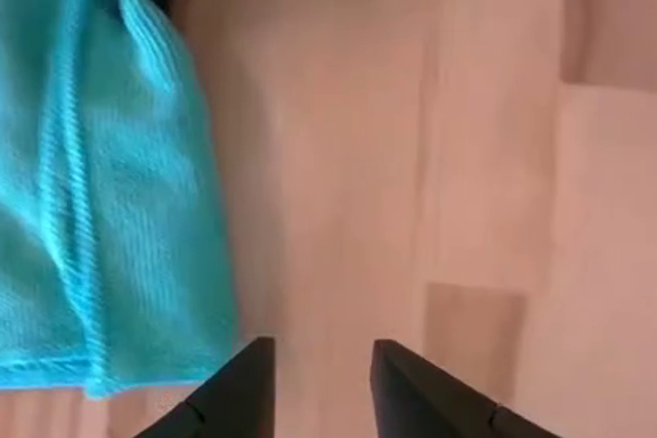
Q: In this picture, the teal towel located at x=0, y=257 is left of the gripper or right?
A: left
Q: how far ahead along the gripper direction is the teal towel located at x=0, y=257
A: 0.047 m
